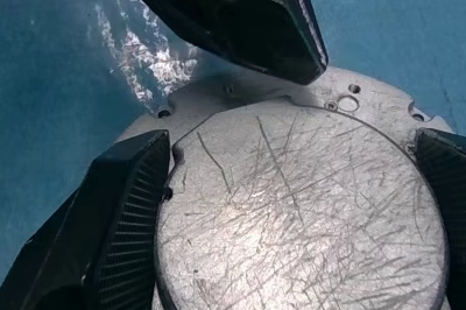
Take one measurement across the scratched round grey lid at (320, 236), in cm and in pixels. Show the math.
Real span ≈ 5.1 cm
Edges: (157, 236), (444, 236)
Span in the image = 444 - 157 = 287 px
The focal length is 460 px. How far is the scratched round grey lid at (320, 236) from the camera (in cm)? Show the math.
Depth = focal length · real span / span in the image = 460 · 5.1 / 287 = 8.2 cm
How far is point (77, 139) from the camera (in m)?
0.146
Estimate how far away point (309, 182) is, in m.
0.090
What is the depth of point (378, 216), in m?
0.084
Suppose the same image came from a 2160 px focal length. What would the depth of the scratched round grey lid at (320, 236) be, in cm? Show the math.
Depth = focal length · real span / span in the image = 2160 · 5.1 / 287 = 38.4 cm
